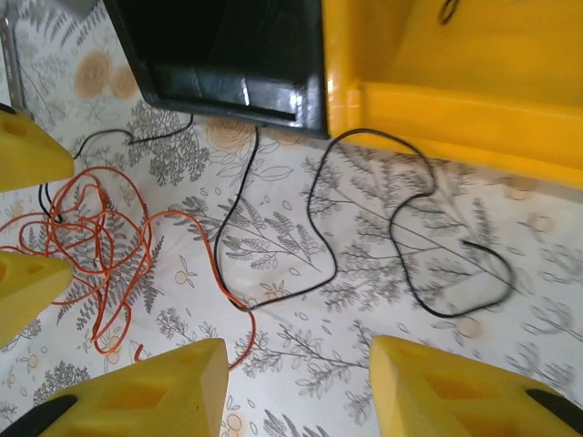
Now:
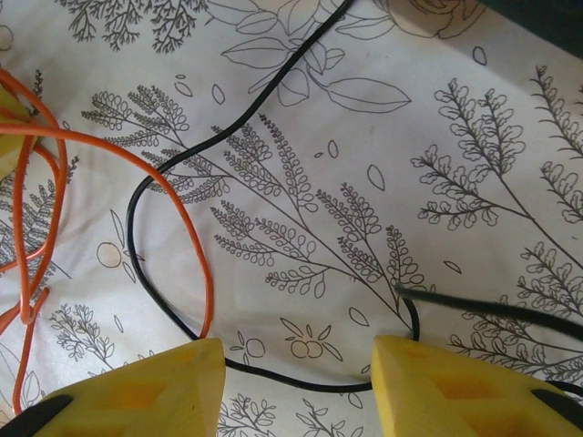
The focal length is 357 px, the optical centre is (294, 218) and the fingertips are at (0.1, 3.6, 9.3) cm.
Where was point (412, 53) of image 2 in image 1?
[288, 152]
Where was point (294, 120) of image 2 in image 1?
[250, 192]
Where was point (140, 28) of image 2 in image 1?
[184, 174]
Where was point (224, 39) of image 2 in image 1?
[217, 168]
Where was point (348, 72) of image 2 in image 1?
[266, 166]
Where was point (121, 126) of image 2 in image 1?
[180, 216]
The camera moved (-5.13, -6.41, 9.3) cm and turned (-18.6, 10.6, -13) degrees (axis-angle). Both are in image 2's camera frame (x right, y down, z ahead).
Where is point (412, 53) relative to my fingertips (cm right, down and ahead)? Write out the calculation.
In image 1: (288, 152)
Lens distortion: small
Without the rotation = (288, 152) rotated by (18.6, -10.6, 13) degrees = (248, 10)
Disparity in x = 248 − 412 = -164 px
Pixels from centre = 248 − 294 = -46 px
Depth = (focal length × move right − pixels from centre × move ahead) ÷ disparity = (357 × (-5.13) − (-46) × 9.3) ÷ (-164) = (-1831.41 − (-427.8)) ÷ (-164) = -1403.61 ÷ (-164) = 8.6 cm
Right of the camera = (x − centre x) × depth ÷ focal length = (412 − 294) × 8.6 ÷ 357 = 2.8 cm
Down from the camera = (y − centre y) × depth ÷ focal length = (53 − 218) × 8.6 ÷ 357 = -4.0 cm
From the fingertips = (right, down, depth) − fingertips = (2.8, -4.0, 8.6) − (0.1, 3.6, 9.3) = (2.7, -7.6, -0.7) cm
Would closing now pinch that exact spot? no
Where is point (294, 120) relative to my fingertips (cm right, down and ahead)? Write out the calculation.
In image 1: (250, 192)
Lens distortion: small
Without the rotation = (250, 192) rotated by (18.6, -10.6, 13) degrees = (196, 46)
Disparity in x = 196 − 294 = -98 px
Pixels from centre = 196 − 294 = -98 px
Depth = (focal length × move right − pixels from centre × move ahead) ÷ disparity = (357 × (-5.13) − (-98) × 9.3) ÷ (-98) = (-1831.41 − (-911.4)) ÷ (-98) = -920.01 ÷ (-98) = 9.4 cm
Right of the camera = (x − centre x) × depth ÷ focal length = (294 − 294) × 9.4 ÷ 357 = 0.0 cm
Down from the camera = (y − centre y) × depth ÷ focal length = (120 − 218) × 9.4 ÷ 357 = -2.6 cm
From the fingertips = (right, down, depth) − fingertips = (0.0, -2.6, 9.4) − (0.1, 3.6, 9.3) = (-0.1, -6.2, 0.1) cm
Would closing now pinch that exact spot? no
